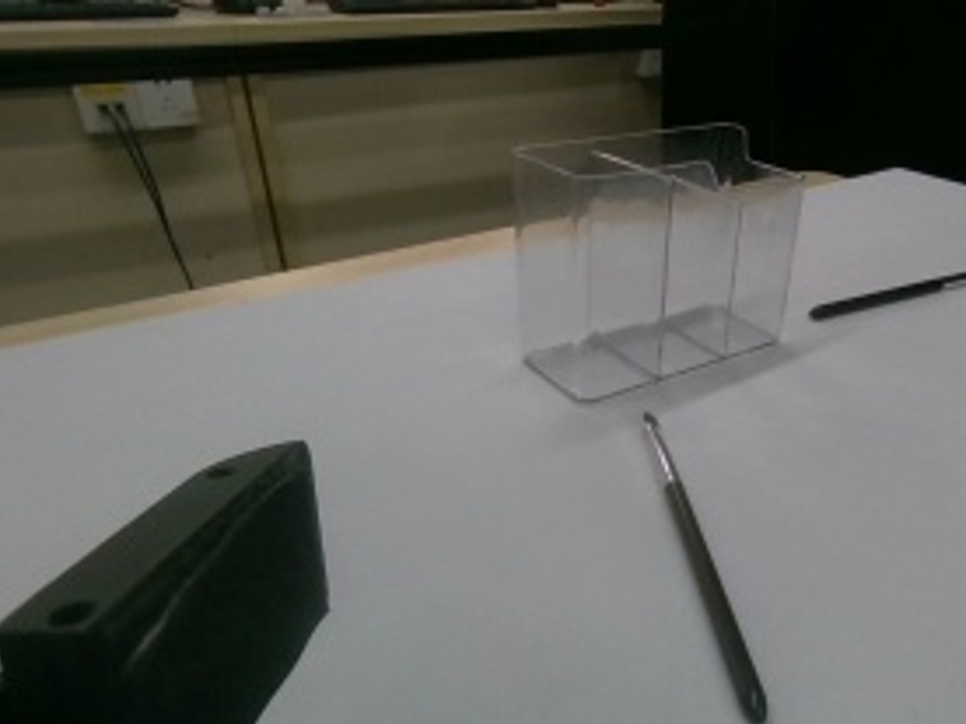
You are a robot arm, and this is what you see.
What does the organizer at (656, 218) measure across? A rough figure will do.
approximately 13cm
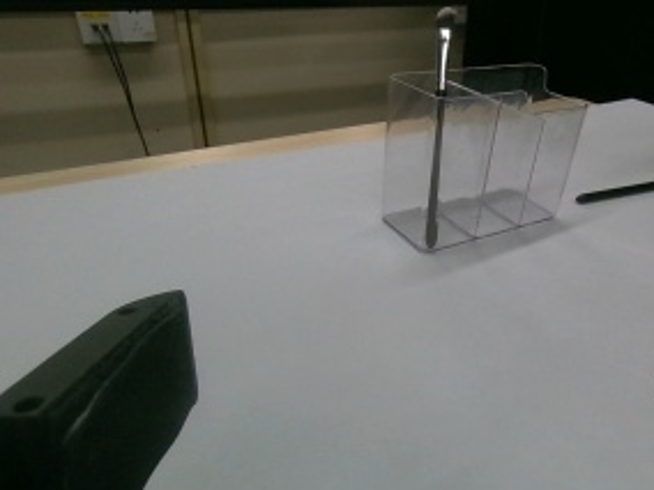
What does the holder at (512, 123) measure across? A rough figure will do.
approximately 13cm
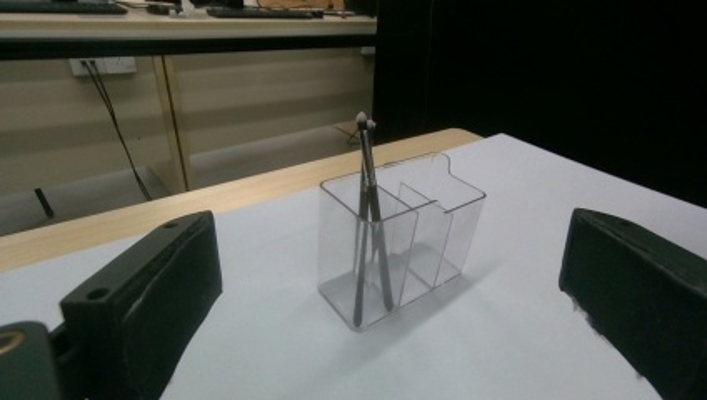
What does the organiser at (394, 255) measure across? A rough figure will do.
approximately 14cm
